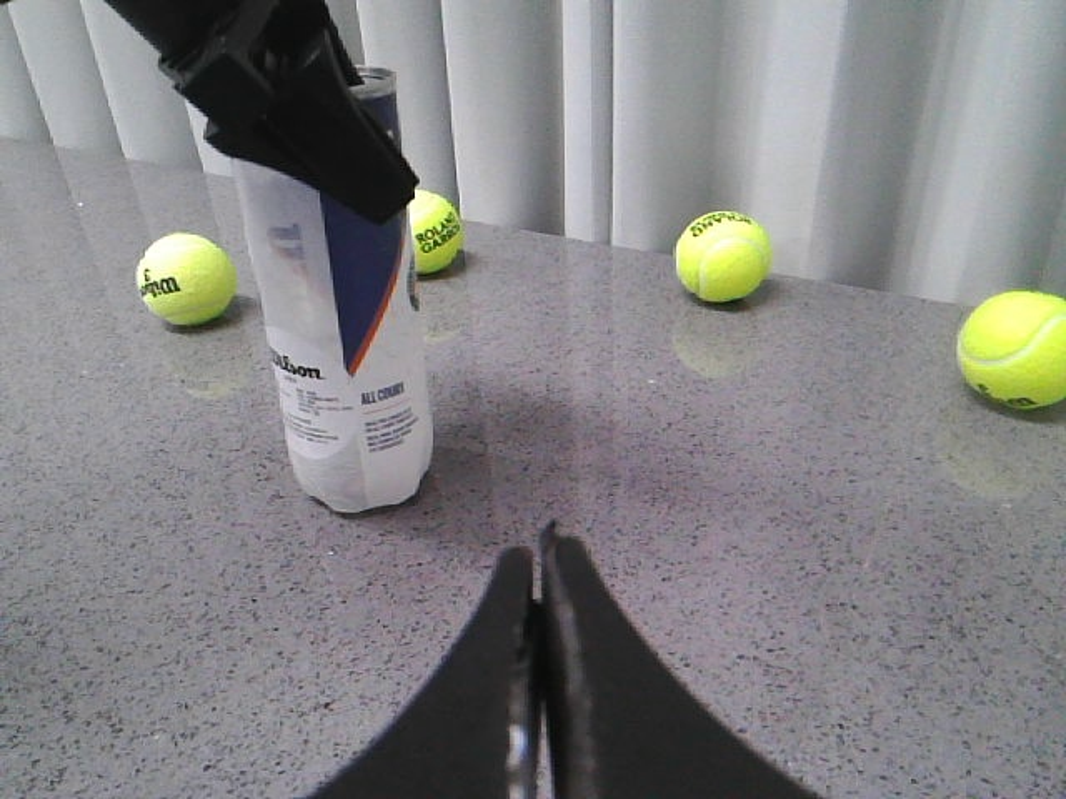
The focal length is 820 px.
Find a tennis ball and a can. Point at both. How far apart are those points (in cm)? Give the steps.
Tennis ball: at (1011, 340), depth ≈ 46.5 cm
Can: at (335, 273), depth ≈ 34.5 cm
Gap in the image plane ≈ 35.4 cm
Depth gap = 46.5 - 34.5 = 12.0 cm
Total distance = √(gap in the image plane² + depth gap²) = √(35.4² + 12.0²) = 37.4 cm
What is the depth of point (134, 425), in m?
0.507
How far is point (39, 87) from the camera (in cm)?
101.5
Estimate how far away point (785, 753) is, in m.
0.304
